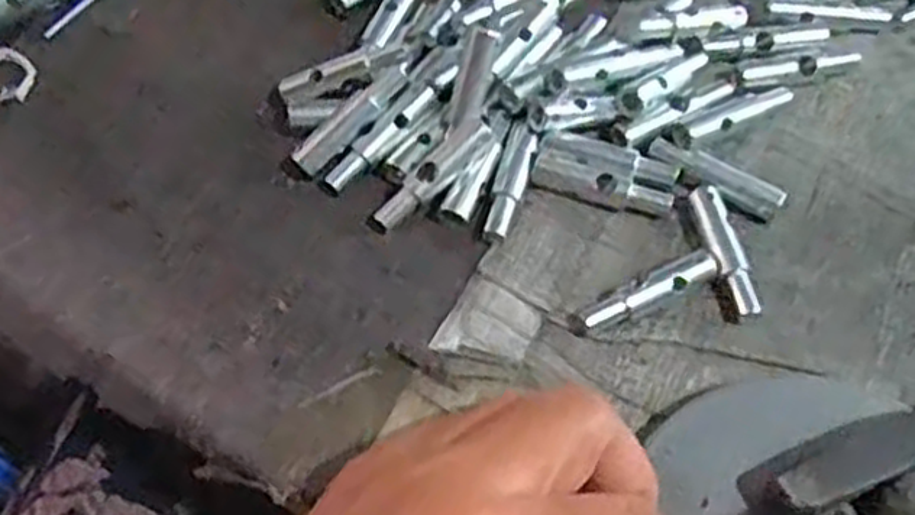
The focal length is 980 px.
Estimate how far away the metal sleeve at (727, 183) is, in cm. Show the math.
Edges: (649, 145), (780, 208)
Real size ≈ 5.3 cm
Size in the image = √((780 - 649)² + (208 - 145)²) = 145 px
Depth = focal length × real size / size in the image = 980 × 5.3 / 145 = 35.8 cm
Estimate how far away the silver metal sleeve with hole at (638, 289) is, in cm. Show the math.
Edges: (575, 329), (712, 258)
Real size ≈ 5.2 cm
Size in the image = √((712 - 575)² + (329 - 258)²) = 154 px
Depth = focal length × real size / size in the image = 980 × 5.2 / 154 = 33.1 cm
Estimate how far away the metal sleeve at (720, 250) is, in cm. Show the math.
Edges: (698, 187), (752, 315)
Real size ≈ 4.8 cm
Size in the image = √((752 - 698)² + (315 - 187)²) = 139 px
Depth = focal length × real size / size in the image = 980 × 4.8 / 139 = 33.8 cm
